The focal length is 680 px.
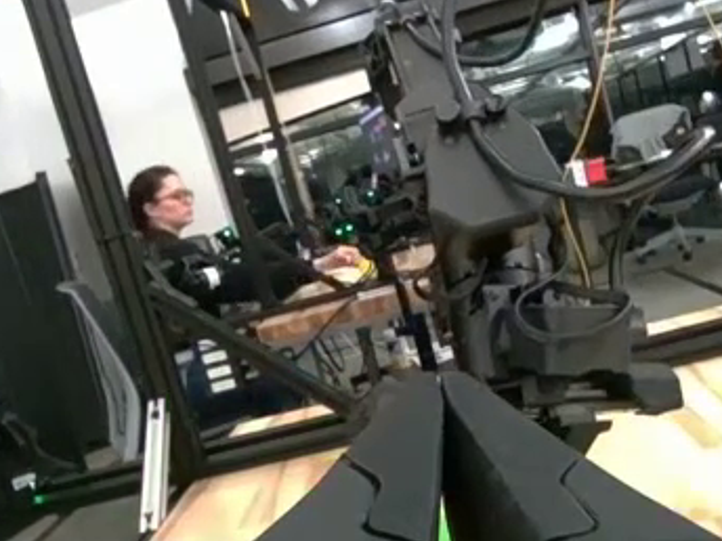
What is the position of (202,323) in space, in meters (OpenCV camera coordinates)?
(-0.179, 0.061, 0.779)

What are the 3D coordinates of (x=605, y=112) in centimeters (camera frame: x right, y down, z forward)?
(131.3, -84.8, 364.8)

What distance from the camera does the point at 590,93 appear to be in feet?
11.959

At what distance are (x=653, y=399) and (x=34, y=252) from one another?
3638 mm

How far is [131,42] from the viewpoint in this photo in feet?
11.730

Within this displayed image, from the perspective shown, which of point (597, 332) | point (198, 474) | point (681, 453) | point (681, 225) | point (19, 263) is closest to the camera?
point (597, 332)

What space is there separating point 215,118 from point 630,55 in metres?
2.203

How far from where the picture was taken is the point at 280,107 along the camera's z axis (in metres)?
3.704

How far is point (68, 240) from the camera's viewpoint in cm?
356.0

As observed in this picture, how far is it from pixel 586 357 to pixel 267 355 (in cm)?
49.8

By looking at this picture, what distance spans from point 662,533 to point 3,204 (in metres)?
3.933

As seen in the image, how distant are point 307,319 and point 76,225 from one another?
91.39 inches

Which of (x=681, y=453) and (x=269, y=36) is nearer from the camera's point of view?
(x=681, y=453)

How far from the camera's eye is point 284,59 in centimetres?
367.3

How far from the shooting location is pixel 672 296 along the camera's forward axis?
351.6cm

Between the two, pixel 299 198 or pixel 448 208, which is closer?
pixel 448 208

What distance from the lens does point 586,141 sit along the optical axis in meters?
3.659

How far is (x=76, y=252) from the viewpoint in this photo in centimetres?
356.0

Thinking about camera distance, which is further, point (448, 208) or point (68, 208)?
point (68, 208)

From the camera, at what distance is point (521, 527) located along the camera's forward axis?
0.066 m

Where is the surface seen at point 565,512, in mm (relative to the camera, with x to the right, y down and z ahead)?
(19, 23, 62)

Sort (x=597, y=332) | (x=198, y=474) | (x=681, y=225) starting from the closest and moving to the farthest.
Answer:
(x=597, y=332)
(x=198, y=474)
(x=681, y=225)

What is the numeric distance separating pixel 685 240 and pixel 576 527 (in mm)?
4108
